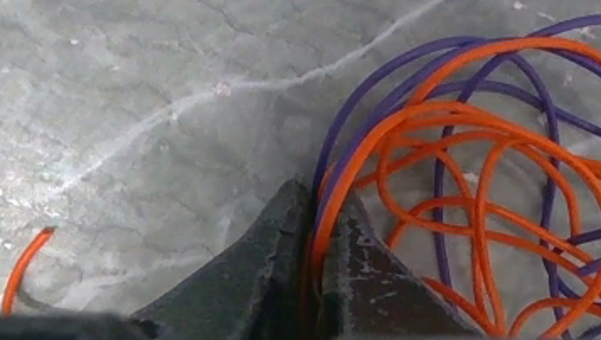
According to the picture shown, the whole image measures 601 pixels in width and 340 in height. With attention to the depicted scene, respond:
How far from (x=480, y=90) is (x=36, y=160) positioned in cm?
9.1

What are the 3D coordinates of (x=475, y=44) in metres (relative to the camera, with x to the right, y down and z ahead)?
(0.035, -0.025, 0.143)

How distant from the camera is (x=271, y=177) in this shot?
15.3cm

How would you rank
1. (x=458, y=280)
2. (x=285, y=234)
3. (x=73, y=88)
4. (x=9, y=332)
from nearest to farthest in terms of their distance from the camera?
(x=9, y=332) → (x=285, y=234) → (x=73, y=88) → (x=458, y=280)

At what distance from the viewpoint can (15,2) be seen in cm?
13.6

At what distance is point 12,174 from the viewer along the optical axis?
14.7 centimetres

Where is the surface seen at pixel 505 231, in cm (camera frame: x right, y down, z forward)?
(4.6, 1.4, 16.1)

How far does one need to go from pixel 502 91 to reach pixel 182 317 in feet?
0.31

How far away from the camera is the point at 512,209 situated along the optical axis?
16.0 cm

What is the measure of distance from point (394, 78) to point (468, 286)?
5.1 centimetres

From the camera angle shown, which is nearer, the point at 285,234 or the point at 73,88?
the point at 285,234

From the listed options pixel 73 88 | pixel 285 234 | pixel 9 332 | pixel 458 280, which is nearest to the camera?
pixel 9 332

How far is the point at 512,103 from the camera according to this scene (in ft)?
0.50

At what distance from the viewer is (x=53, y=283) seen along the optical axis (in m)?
0.16

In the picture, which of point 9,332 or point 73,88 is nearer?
point 9,332

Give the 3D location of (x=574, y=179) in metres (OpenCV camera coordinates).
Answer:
(0.061, 0.002, 0.159)

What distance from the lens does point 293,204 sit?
0.416ft

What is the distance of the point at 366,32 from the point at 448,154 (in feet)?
0.10

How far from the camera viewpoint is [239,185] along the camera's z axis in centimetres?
15.3

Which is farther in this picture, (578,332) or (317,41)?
(578,332)

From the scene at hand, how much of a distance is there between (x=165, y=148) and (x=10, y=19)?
0.04 m

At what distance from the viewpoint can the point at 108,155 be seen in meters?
0.15

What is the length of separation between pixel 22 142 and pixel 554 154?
10.4 cm
